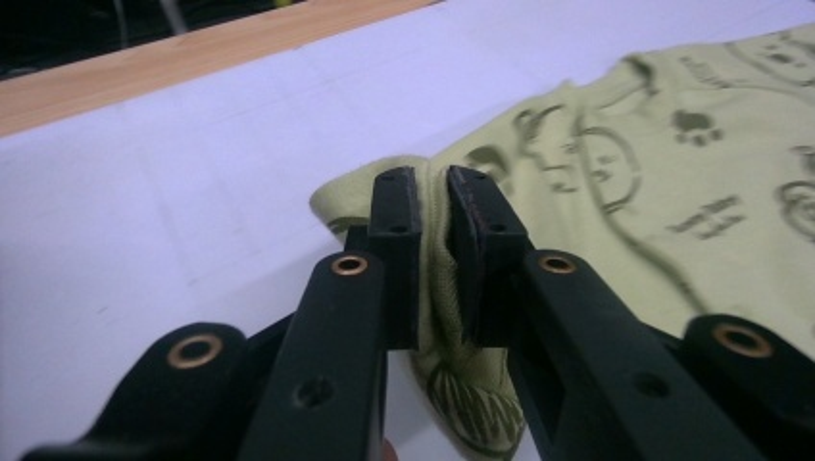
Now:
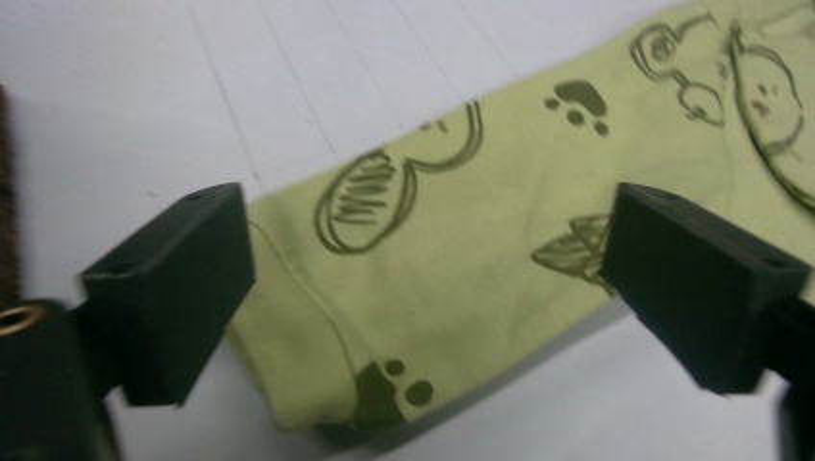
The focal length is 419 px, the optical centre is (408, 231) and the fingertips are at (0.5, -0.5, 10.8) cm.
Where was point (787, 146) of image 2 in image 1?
[623, 204]
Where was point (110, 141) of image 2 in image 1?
[68, 268]
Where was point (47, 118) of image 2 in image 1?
[15, 255]
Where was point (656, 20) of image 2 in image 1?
[521, 110]
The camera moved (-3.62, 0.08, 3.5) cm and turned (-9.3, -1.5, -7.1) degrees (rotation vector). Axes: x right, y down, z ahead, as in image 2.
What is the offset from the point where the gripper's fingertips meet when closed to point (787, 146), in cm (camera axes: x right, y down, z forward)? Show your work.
In image 1: (623, 204)
Lens distortion: small
With the camera's turn undone = (623, 204) rotated by (9.3, 1.5, 7.1) degrees = (647, 162)
Disparity in x = 647 - 787 = -140 px
Pixels from centre = 647 - 408 = 239 px
Depth = (focal length * move right - pixels from centre * move ahead) / disparity = (419 * (-3.62) - 239 * 3.5) / (-140) = (-1516.78 - 836.5) / (-140) = -2353.28 / (-140) = 16.8 cm
Right of the camera = (x - centre x) * depth / focal length = (787 - 408) * 16.8 / 419 = 15.2 cm
Down from the camera = (y - centre y) * depth / focal length = (146 - 231) * 16.8 / 419 = -3.4 cm
From the fingertips = (right, down, depth) - fingertips = (15.2, -3.4, 16.8) - (0.5, -0.5, 10.8) = (14.7, -2.9, 6.0) cm
Between the fingers? no
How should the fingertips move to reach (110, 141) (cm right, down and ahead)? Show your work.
In image 1: (68, 268)
Lens distortion: small, but the shift is too small to rely on once the turn is undone
Estimated depth ~ 15.8 cm
Right of the camera ~ -11.4 cm
Down from the camera ~ -3.5 cm
From the fingertips = (right, down, depth) - fingertips = (-11.4, -3.5, 15.8) - (0.5, -0.5, 10.8) = (-11.9, -3.0, 5.0) cm
Between the fingers? no
